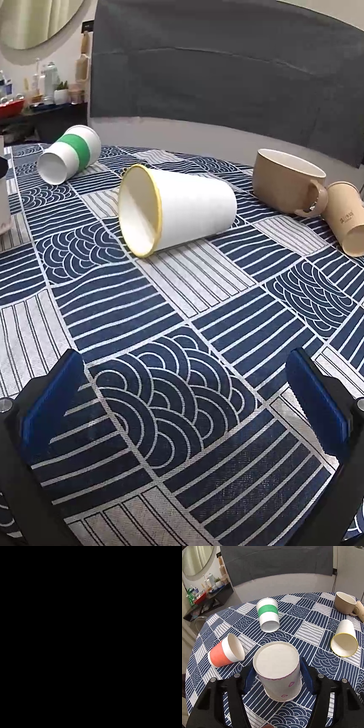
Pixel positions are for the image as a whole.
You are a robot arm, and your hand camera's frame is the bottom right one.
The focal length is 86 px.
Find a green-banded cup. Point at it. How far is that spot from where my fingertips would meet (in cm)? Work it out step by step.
Where the fingertips would meet: at (277, 659), depth ~ 13.1 cm
Green-banded cup: at (268, 614), depth ~ 22.1 cm
Ahead = object depth - fingertip depth = 22.1 - 13.1 = 9.0 cm
Right of the fingertips ~ -2.6 cm
Down from the fingertips ~ -9.4 cm
Straight-line distance = sqrt(ahead**2 + right**2 + down**2) = sqrt(9.0**2 + (-2.6)**2 + (-9.4)**2) = 13.3 cm
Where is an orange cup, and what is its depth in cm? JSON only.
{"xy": [225, 652], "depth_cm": 15.9}
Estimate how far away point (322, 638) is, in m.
0.220
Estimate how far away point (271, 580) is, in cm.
74.9
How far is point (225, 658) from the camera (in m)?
0.164
